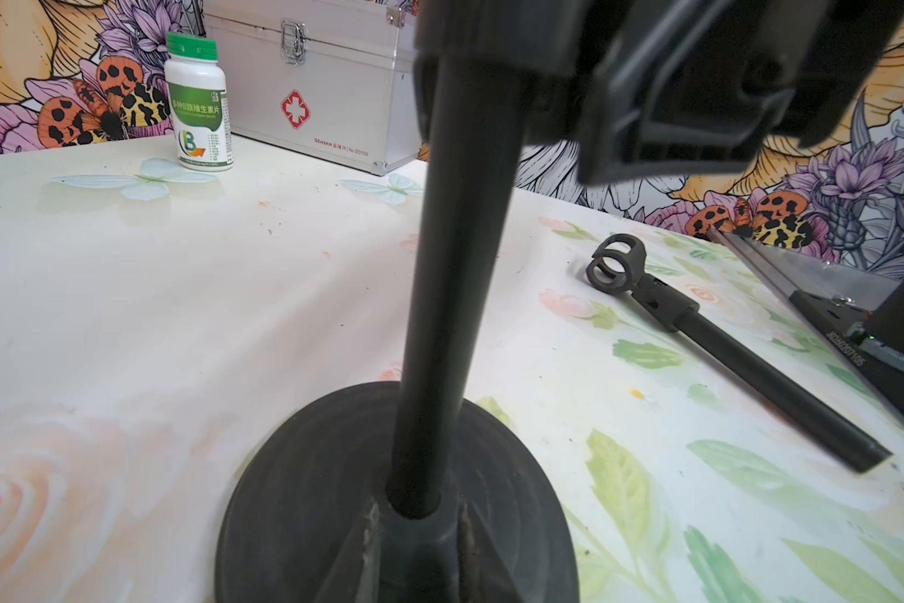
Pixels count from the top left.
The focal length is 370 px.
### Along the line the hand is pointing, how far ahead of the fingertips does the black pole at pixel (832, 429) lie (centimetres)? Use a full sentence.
The fingertips would come level with the black pole at pixel (832, 429) after a forward move of 8.8 cm.

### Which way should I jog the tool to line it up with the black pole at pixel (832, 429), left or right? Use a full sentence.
Relative to the end effector, the black pole at pixel (832, 429) falls on the right.

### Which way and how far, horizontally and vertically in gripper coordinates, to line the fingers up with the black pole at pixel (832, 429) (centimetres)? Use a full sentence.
In the gripper frame, pointing the fingers straight at the black pole at pixel (832, 429) calls for a shift of 22.1 cm right and 5.1 cm down.

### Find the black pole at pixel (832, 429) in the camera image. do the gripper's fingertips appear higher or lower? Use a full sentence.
In the camera image, the gripper's fingertips appear lower than the black pole at pixel (832, 429).

